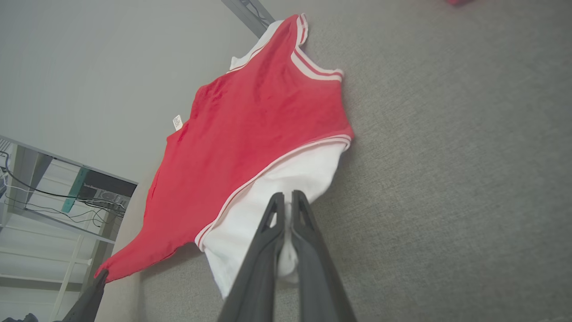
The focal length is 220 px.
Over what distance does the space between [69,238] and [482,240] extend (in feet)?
10.711

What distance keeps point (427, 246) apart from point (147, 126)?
41.09 inches

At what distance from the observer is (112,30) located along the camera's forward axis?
61.9cm

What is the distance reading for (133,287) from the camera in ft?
1.256

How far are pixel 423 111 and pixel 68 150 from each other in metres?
1.312

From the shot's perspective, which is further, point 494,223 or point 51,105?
point 51,105

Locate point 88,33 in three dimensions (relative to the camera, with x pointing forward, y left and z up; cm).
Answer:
(61.6, 57.8, 42.8)

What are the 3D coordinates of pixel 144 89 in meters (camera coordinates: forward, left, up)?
(0.775, 0.502, 0.321)

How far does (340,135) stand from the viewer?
6.82 inches

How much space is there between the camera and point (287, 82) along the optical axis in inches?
9.95

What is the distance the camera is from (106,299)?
0.478m

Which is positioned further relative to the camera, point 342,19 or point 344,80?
point 342,19

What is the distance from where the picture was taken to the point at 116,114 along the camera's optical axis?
32.92 inches

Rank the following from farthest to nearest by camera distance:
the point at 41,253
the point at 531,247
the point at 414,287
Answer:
the point at 41,253 > the point at 414,287 > the point at 531,247

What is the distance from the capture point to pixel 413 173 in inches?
5.61

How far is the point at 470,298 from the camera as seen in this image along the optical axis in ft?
0.361

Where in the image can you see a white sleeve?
[290,176]

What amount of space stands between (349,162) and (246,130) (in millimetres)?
133
